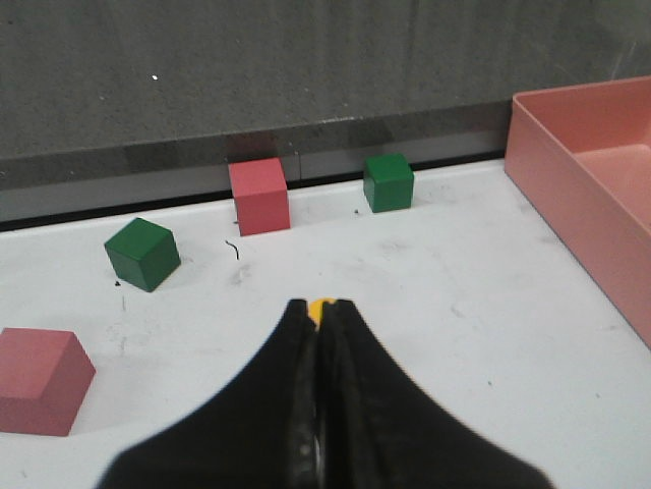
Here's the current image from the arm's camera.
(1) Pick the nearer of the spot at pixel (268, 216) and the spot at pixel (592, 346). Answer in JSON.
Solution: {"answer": "spot at pixel (592, 346)"}
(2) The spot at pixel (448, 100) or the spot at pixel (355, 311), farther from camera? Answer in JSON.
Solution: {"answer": "spot at pixel (448, 100)"}
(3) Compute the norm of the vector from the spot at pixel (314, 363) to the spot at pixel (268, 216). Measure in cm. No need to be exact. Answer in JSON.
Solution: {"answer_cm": 47}
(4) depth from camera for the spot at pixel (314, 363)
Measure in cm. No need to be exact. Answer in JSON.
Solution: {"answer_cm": 10}
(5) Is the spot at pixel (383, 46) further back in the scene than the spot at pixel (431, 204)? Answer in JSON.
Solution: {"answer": true}
